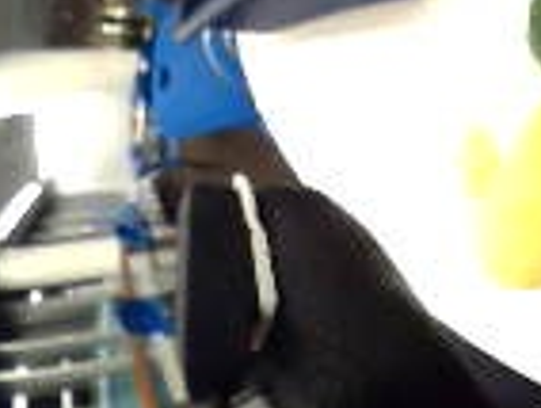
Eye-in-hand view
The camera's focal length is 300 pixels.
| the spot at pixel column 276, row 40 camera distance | 26 cm. |
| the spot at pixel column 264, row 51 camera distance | 28 cm. |
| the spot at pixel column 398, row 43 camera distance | 15 cm. |
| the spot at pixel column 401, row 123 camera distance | 16 cm. |
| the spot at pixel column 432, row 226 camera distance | 16 cm. |
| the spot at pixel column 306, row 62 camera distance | 23 cm. |
